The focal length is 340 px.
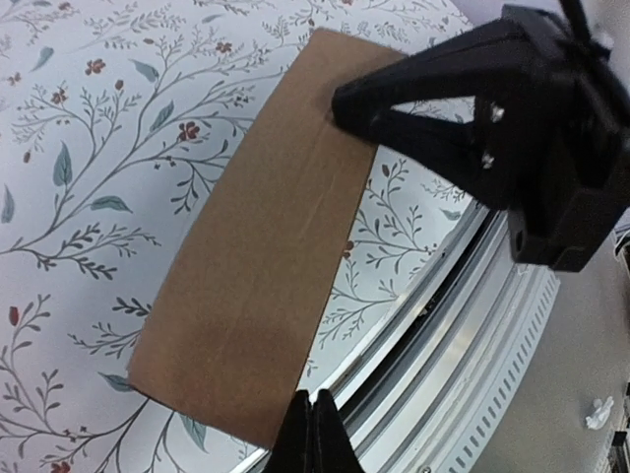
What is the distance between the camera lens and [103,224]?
174mm

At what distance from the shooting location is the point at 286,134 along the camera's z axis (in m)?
0.127

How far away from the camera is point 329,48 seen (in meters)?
0.148

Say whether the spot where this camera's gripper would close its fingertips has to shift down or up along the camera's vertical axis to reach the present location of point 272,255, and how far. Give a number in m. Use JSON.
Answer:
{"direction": "up", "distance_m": 0.045}

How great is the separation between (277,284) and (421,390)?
7.23 inches

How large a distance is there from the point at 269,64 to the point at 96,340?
0.237 m

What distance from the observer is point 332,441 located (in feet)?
0.214

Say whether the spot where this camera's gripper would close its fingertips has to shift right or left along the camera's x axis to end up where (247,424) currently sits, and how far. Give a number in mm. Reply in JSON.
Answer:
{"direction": "left", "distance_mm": 19}

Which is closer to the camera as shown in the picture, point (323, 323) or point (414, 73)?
point (414, 73)

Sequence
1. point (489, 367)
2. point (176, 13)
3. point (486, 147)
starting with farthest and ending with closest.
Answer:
point (489, 367) > point (176, 13) > point (486, 147)

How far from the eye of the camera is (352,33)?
307 millimetres

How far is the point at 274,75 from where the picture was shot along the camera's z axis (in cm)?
25.1

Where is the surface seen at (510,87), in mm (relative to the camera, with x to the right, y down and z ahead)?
(60, -44, 83)

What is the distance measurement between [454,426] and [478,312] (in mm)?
101

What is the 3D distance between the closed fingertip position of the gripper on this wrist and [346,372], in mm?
127

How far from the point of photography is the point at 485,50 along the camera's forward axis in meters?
0.090

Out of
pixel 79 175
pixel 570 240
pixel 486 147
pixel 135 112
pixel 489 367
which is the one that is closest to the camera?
pixel 570 240

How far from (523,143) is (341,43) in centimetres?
10.2

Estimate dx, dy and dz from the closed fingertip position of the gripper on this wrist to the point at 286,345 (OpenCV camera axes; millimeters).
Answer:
(-8, -18, 5)

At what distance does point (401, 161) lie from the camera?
10.88 inches

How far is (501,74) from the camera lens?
82 mm

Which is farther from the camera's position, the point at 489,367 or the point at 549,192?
the point at 489,367

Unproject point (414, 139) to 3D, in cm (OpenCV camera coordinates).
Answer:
(4.2, -3.7, 12.8)

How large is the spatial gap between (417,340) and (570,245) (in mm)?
169

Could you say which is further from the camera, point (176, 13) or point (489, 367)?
point (489, 367)

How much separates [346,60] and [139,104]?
14.7 cm

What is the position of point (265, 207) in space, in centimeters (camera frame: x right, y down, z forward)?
(-1.6, -0.8, 11.4)
